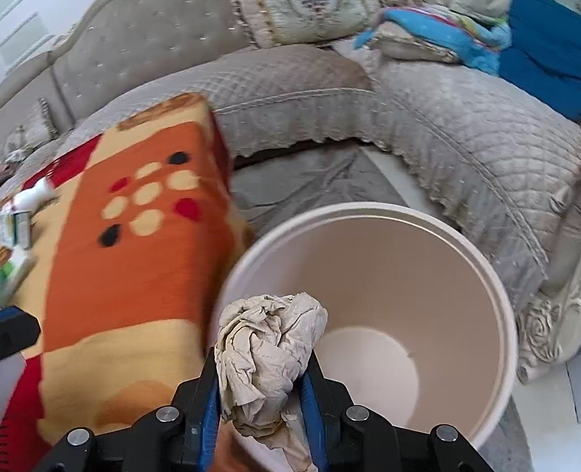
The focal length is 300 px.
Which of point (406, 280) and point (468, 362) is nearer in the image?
point (468, 362)

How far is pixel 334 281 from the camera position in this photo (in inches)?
14.41

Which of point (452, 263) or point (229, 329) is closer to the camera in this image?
point (229, 329)

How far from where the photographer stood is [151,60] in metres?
1.221

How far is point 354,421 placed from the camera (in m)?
0.068

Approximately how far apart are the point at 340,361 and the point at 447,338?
176 mm

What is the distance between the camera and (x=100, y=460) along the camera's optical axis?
48mm

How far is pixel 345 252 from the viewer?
1.085 ft

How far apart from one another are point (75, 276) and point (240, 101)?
0.903 metres

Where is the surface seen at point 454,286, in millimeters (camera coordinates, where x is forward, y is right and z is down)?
(273, 170, 45)

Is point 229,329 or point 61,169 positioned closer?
point 229,329

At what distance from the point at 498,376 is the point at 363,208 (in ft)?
0.664

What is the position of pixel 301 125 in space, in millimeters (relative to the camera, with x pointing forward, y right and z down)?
(1062, 49, -411)

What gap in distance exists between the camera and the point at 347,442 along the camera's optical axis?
0.211 ft

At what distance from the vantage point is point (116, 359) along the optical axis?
0.152 m

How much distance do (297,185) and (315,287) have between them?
72.5 cm

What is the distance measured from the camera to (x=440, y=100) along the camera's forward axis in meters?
0.634

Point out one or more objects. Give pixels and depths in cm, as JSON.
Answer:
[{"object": "crumpled brown paper ball", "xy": [267, 359], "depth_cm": 8.8}]
